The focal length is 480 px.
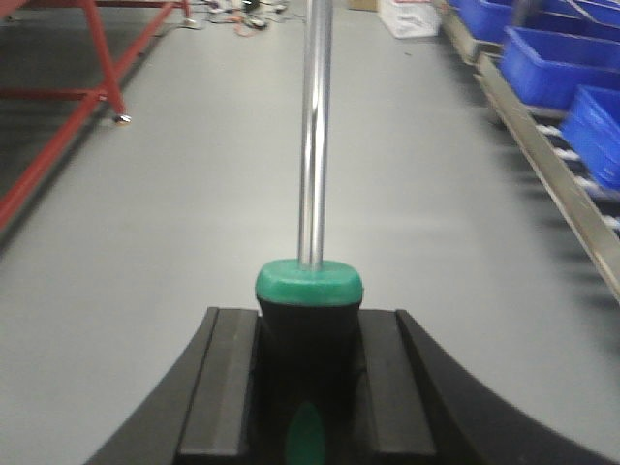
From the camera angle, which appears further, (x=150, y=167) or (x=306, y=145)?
(x=150, y=167)

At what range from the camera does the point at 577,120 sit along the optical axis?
1.49 meters

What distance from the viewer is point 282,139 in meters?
2.19

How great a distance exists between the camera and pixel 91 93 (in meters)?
2.18

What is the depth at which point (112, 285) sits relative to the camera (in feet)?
4.99

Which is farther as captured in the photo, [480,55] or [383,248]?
[480,55]

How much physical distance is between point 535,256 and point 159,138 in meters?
1.62

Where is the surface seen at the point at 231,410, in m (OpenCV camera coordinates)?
(-0.014, 0.035, 0.086)

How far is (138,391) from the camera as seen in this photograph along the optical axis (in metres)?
1.25

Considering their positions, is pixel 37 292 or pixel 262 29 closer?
pixel 37 292

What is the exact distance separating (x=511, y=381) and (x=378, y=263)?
52.5 cm

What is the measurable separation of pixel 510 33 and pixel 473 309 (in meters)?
1.06

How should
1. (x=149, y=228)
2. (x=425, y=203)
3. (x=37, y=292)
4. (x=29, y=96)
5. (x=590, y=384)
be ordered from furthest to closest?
(x=29, y=96) > (x=425, y=203) > (x=149, y=228) > (x=37, y=292) > (x=590, y=384)

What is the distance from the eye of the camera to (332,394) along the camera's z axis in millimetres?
109

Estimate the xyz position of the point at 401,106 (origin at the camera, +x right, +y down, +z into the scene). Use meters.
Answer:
(0.472, -0.556, 2.431)

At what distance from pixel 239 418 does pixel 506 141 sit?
2302 millimetres

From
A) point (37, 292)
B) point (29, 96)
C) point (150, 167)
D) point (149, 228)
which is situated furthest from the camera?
point (29, 96)

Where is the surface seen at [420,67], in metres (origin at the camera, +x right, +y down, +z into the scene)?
(0.651, -0.859, 2.783)

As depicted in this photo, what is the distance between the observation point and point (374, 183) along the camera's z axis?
194.3cm

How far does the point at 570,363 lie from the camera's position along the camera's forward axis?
1327mm

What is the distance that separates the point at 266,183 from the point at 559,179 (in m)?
1.04

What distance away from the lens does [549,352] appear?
1.36 metres

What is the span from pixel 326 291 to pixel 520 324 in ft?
4.90
